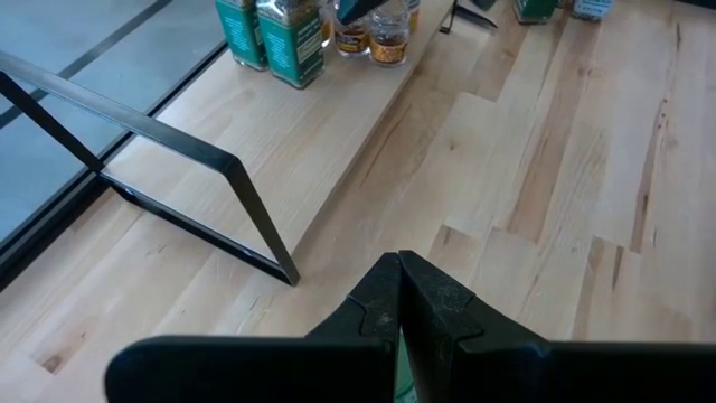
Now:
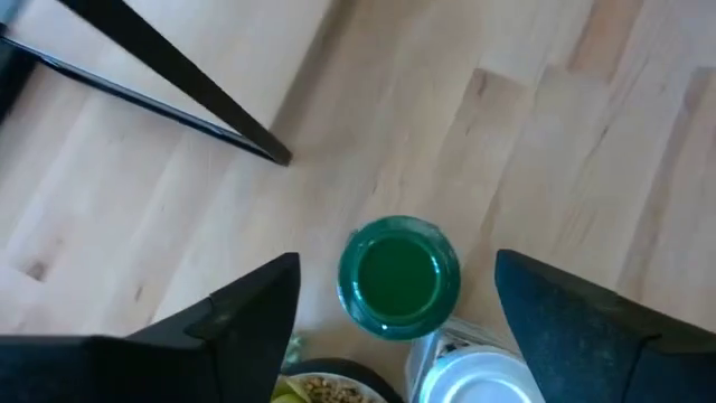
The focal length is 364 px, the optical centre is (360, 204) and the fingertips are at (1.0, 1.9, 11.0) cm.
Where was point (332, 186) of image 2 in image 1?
[329, 306]
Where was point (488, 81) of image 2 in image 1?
[450, 234]
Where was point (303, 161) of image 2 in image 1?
[308, 284]
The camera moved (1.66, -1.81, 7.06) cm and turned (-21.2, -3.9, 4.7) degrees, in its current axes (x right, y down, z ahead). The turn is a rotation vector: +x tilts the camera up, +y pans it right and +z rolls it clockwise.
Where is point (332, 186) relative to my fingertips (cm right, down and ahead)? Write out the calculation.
Match in image 1: (329, 306)
Lens distortion: small
Without the rotation = (329, 306) rotated by (21.2, 3.9, -4.7) degrees = (357, 170)
Disparity in x = 357 - 332 = 25 px
Pixels from centre = 357 - 360 = -3 px
Depth = (focal length · move right - pixels from centre · move ahead) / disparity = (364 · 1.66 - (-3) · 7.06) / 25 = (604.24 - (-21.18)) / 25 = 625.42 / 25 = 25.0 cm
Right of the camera = (x - centre x) · depth / focal length = (332 - 360) · 25.0 / 364 = -1.9 cm
Down from the camera = (y - centre y) · depth / focal length = (186 - 204) · 25.0 / 364 = -1.2 cm
Offset = (right, down, depth) - fingertips = (-1.9, -1.2, 25.0) - (1.0, 1.9, 11.0) = (-2.9, -3.1, 14.0) cm
Between the fingers? no
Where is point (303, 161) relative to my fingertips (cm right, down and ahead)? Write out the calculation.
Match in image 1: (308, 284)
Lens distortion: small
Without the rotation = (308, 284) rotated by (21.2, 3.9, -4.7) degrees = (335, 151)
Disparity in x = 335 - 303 = 32 px
Pixels from centre = 335 - 360 = -25 px
Depth = (focal length · move right - pixels from centre · move ahead) / disparity = (364 · 1.66 - (-25) · 7.06) / 32 = (604.24 - (-176.5)) / 32 = 780.74 / 32 = 24.4 cm
Right of the camera = (x - centre x) · depth / focal length = (303 - 360) · 24.4 / 364 = -3.8 cm
Down from the camera = (y - centre y) · depth / focal length = (161 - 204) · 24.4 / 364 = -2.9 cm
Offset = (right, down, depth) - fingertips = (-3.8, -2.9, 24.4) - (1.0, 1.9, 11.0) = (-4.8, -4.8, 13.4) cm
Between the fingers? no
